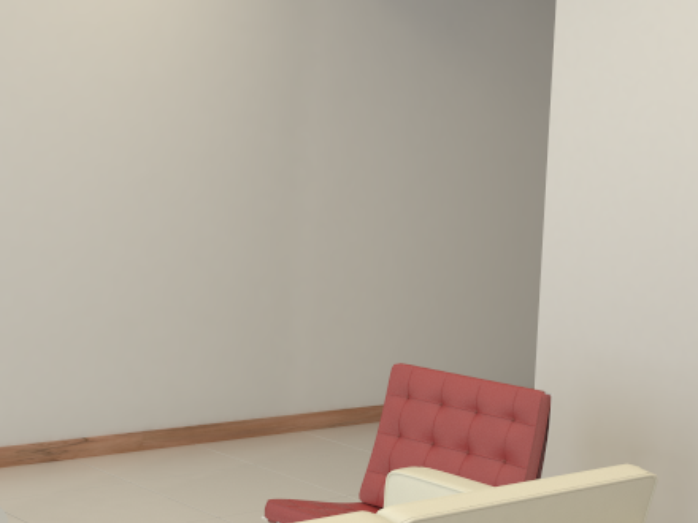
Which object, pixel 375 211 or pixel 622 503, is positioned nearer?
pixel 622 503

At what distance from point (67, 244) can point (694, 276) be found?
3.05 m

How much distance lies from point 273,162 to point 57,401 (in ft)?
5.54

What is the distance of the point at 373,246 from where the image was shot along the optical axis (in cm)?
823

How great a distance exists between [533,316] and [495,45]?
179 centimetres

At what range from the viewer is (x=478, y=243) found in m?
8.78

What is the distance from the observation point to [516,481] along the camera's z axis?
4.77 meters

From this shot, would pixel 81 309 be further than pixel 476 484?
Yes

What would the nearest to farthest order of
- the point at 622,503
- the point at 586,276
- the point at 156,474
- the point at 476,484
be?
the point at 622,503
the point at 476,484
the point at 586,276
the point at 156,474

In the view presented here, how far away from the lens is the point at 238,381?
7715mm

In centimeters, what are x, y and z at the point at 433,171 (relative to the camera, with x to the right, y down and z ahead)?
(51, -54, 848)

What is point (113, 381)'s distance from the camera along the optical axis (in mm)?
7220

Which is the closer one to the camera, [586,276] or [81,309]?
[586,276]

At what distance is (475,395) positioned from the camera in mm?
4955

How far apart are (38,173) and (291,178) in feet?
4.95

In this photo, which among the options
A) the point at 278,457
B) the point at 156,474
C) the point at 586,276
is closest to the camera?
the point at 586,276

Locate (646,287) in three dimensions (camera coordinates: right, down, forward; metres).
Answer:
(1.24, 0.11, 5.86)

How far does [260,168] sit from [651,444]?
278 cm

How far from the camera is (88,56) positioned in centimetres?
691

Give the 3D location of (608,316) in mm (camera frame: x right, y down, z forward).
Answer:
(1110, 234, 6023)

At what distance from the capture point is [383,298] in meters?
8.31

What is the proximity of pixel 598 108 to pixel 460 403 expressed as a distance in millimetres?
1707

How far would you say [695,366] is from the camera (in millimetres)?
5682
